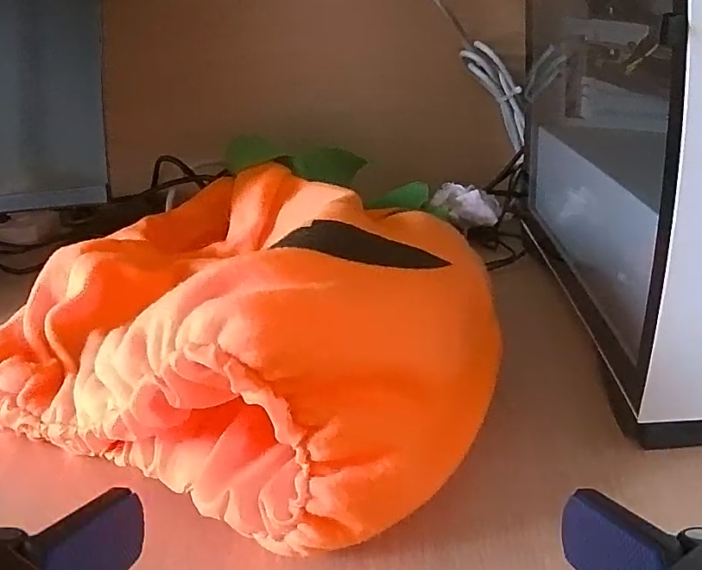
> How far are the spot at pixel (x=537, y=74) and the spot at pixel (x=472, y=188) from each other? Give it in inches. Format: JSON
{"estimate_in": 5.2}
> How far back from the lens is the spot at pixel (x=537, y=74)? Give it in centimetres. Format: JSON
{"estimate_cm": 55.2}
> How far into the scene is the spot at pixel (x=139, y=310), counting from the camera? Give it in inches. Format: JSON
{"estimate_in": 16.4}
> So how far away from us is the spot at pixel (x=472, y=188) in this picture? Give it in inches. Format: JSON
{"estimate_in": 24.5}
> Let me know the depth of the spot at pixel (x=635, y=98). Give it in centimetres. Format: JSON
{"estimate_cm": 31.0}
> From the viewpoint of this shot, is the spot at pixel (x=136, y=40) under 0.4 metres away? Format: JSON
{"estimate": false}
